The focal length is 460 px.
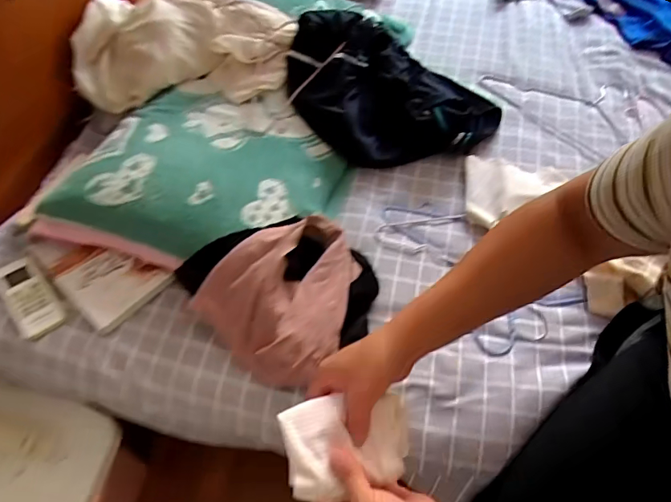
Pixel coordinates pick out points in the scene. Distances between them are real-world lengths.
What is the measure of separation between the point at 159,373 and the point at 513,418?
47.1 cm

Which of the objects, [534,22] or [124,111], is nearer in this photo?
[124,111]

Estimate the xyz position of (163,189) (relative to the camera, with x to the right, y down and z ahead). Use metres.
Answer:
(-0.252, -0.090, 0.680)

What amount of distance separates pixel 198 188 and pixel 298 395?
0.333 meters

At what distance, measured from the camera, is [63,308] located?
682mm

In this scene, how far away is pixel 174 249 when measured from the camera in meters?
0.679

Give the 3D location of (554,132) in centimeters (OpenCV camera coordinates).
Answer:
(42.1, -22.8, 89.0)

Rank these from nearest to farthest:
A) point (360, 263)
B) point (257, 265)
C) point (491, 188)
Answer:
point (257, 265) → point (360, 263) → point (491, 188)

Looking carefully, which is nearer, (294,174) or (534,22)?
(294,174)

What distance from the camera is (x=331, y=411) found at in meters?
0.447

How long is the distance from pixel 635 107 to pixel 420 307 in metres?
0.788

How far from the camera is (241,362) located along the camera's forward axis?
0.630 metres

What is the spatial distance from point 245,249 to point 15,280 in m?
0.366

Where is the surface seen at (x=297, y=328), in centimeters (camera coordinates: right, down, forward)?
(-5.0, 10.2, 61.0)

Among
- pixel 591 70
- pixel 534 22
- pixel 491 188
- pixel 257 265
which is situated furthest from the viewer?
pixel 534 22

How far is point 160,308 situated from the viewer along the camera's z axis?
69.4 cm

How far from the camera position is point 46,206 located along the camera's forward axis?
69.2 cm

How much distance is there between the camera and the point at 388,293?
696 mm

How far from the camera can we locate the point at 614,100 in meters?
0.946

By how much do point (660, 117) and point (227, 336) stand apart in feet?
2.999

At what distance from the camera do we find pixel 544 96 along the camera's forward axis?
94.3 cm

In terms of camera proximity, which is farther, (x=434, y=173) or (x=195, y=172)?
(x=434, y=173)

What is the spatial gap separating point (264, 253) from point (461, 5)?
2.764 feet
